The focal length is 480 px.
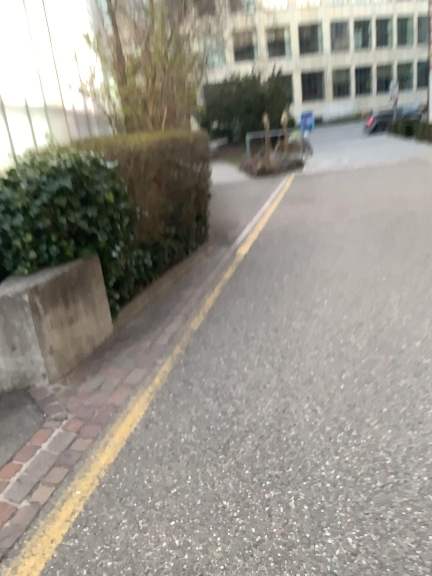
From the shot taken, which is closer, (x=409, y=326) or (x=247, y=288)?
(x=409, y=326)

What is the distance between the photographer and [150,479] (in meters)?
2.12

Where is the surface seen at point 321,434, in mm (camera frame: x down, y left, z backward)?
(710, -497, -2250)

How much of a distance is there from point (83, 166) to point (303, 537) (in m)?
2.76

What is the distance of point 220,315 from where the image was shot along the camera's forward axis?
3887 millimetres

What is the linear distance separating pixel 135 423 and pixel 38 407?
64cm

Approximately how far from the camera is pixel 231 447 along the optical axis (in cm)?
226

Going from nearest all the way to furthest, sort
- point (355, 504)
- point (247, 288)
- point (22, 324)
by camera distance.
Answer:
point (355, 504), point (22, 324), point (247, 288)

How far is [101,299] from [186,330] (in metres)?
0.68

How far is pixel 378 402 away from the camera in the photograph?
242 cm

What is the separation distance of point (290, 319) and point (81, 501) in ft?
6.60

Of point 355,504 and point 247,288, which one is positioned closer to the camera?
point 355,504

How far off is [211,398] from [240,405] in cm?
19

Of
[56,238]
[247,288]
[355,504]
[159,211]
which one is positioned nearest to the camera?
[355,504]

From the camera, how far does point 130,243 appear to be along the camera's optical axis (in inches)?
162

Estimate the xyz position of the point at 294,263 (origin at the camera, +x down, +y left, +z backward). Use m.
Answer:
(-0.19, -0.80, -4.86)

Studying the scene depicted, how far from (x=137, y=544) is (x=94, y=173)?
2545mm

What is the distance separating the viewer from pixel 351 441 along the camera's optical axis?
2172 mm

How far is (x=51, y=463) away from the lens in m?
2.31

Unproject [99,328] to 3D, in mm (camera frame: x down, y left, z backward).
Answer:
(349, 864, -3602)

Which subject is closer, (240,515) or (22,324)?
(240,515)

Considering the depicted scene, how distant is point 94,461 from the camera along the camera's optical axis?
2295mm

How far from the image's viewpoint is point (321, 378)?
272 cm
